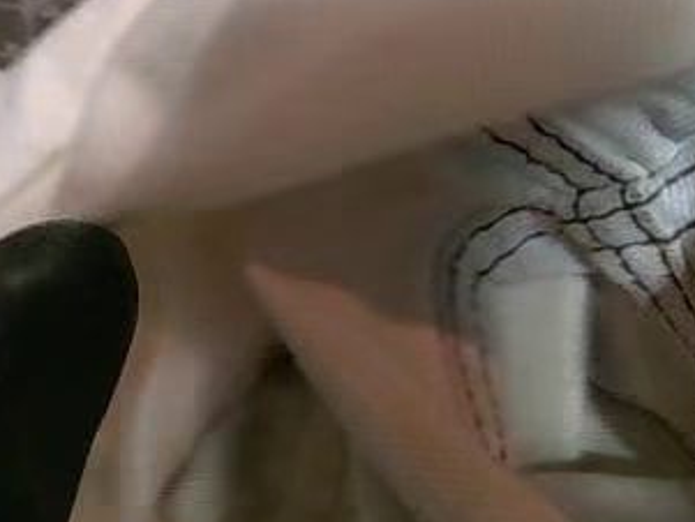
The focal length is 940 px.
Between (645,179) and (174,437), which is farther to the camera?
(174,437)

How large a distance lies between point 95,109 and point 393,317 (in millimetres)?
41

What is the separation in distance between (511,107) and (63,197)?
5.3cm

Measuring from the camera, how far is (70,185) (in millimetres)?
105

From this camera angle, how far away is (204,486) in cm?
13.3

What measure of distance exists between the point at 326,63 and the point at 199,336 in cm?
4.8

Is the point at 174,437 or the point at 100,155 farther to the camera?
the point at 174,437

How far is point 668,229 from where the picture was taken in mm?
89

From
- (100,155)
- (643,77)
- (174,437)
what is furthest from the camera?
(174,437)

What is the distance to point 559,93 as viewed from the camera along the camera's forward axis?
0.259 ft

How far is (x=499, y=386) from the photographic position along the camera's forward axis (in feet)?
0.347

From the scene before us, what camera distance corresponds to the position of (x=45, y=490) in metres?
0.083

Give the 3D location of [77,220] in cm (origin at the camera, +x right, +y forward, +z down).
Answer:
(-2.8, 9.6, -0.4)

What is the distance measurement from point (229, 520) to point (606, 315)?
62 mm

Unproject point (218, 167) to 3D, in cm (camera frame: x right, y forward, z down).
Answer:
(-1.4, 9.7, -1.0)

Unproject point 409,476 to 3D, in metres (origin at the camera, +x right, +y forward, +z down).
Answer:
(0.007, 0.102, 0.023)

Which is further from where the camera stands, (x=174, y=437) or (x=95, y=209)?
(x=174, y=437)

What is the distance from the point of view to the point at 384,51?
3.18 inches

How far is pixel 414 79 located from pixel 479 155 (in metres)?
0.017

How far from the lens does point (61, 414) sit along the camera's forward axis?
8.5 centimetres

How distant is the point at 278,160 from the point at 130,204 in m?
0.019

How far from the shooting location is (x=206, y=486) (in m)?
0.133

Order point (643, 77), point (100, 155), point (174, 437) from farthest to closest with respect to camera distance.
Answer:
point (174, 437), point (100, 155), point (643, 77)
